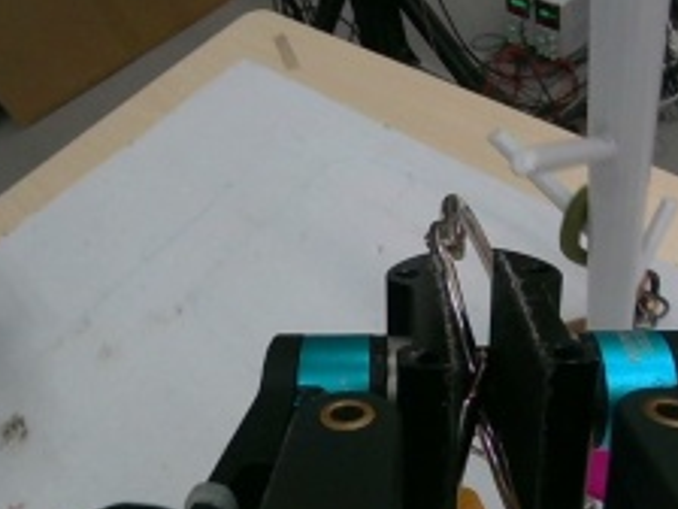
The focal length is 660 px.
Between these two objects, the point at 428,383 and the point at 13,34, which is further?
the point at 13,34

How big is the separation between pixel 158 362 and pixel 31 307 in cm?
13.1

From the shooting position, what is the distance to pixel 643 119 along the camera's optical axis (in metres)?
0.182

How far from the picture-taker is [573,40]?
145.4cm

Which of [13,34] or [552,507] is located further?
[13,34]

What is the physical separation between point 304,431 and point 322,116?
0.503 meters

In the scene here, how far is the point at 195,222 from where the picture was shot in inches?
20.23

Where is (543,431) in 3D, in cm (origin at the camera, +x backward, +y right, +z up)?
(-7.7, 2.5, -2.1)

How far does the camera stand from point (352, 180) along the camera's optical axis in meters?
0.496

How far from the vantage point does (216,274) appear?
0.475 m

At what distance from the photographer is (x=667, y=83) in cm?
135.2

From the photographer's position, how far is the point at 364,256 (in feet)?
1.469

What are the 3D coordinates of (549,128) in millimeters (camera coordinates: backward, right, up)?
(-501, 164, 97)

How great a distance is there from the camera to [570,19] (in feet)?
4.626

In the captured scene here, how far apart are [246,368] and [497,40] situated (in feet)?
4.779

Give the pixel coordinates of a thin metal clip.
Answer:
(455,246)

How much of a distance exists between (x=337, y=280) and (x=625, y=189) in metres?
0.258

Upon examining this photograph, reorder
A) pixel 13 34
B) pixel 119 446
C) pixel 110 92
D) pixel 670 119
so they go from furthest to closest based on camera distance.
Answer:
pixel 110 92 > pixel 13 34 > pixel 670 119 > pixel 119 446
